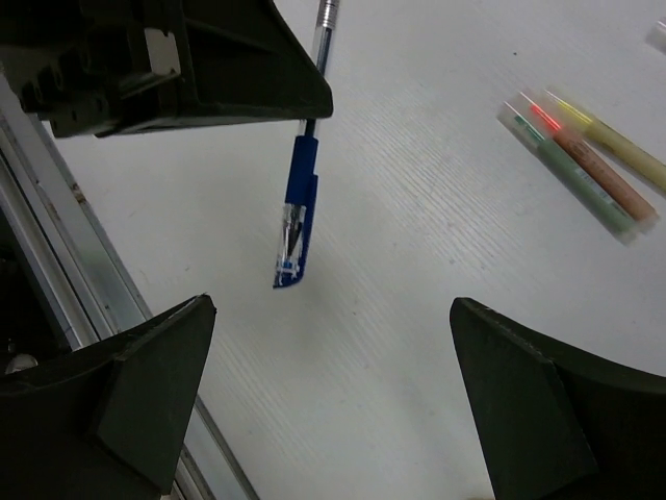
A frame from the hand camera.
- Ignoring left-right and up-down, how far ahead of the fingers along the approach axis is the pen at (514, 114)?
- 17.9 cm in the pointing direction.
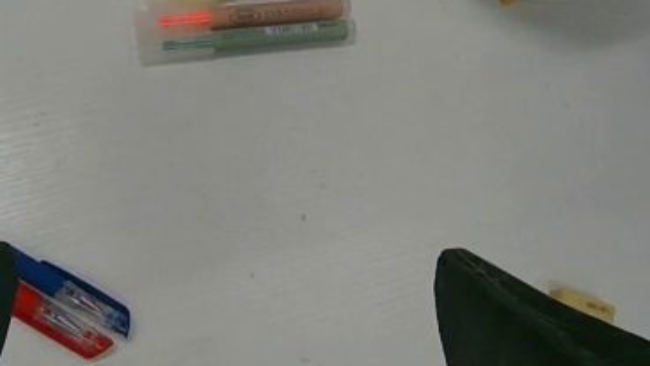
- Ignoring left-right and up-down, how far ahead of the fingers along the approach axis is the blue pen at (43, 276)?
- 7.7 cm in the pointing direction.
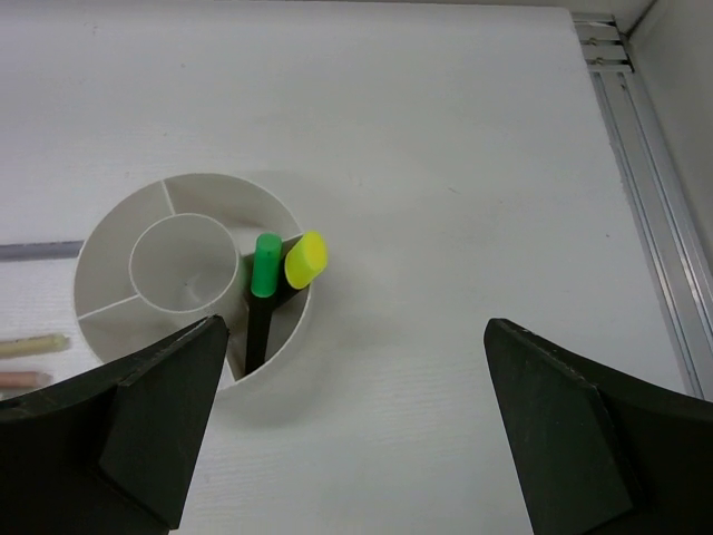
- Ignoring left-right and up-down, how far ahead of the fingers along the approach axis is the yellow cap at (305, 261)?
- 8.3 cm in the pointing direction.
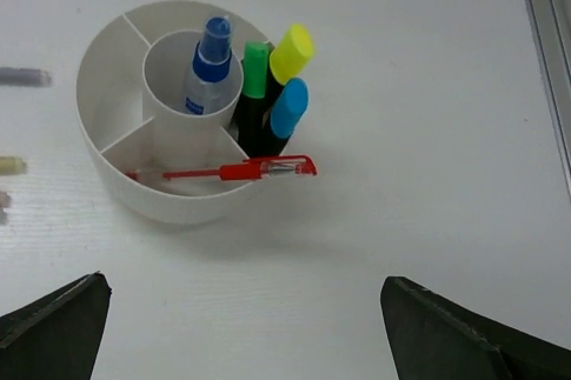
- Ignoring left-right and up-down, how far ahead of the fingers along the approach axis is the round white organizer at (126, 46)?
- 22.1 cm in the pointing direction.
